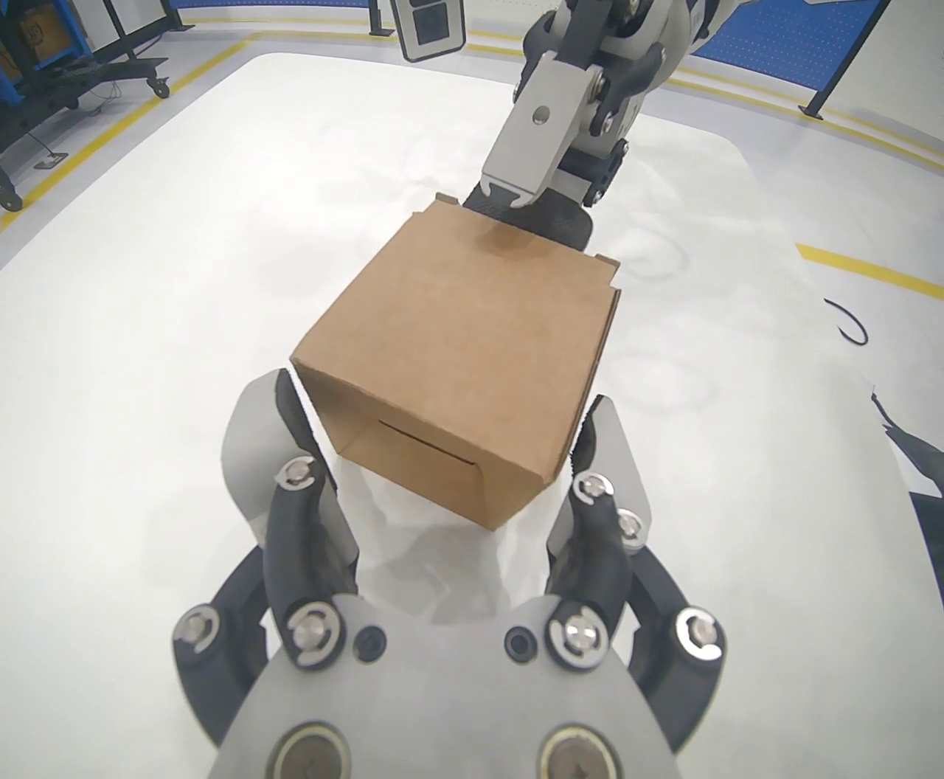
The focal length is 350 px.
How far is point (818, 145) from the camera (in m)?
1.853
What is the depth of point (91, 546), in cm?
13.4
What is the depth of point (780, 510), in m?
0.169
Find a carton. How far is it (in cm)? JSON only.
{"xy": [462, 341], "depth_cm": 10.6}
